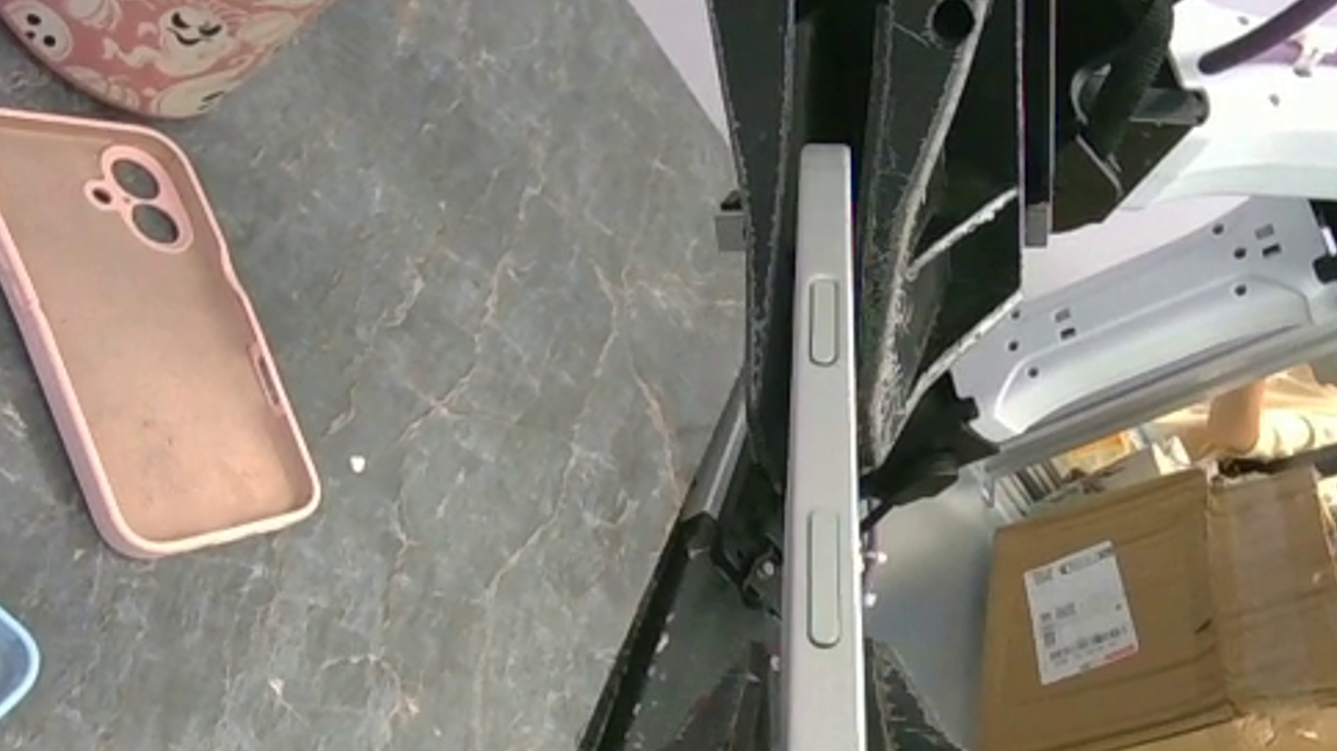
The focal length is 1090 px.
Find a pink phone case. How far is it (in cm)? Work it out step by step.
Location: (139, 329)
Endpoints: (51, 116), (225, 540)
Size in the image = √((225 − 51)² + (540 − 116)²) = 458 px
Actual size ≈ 15.2 cm
Depth = focal length × actual size / size in the image = 1090 × 15.2 / 458 = 36.2 cm
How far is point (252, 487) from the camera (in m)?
0.38
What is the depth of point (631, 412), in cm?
59.3
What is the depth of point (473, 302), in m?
0.52
